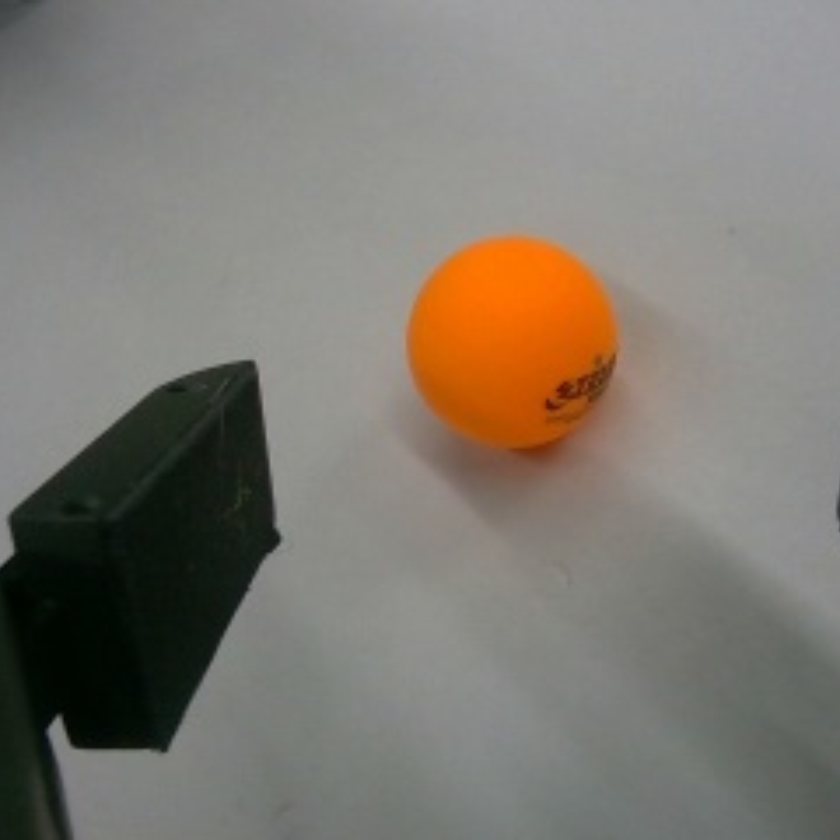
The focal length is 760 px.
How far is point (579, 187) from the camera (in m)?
0.190
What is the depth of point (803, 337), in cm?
15.3
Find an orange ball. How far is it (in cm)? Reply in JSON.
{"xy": [512, 334], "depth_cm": 12.7}
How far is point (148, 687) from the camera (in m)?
0.071
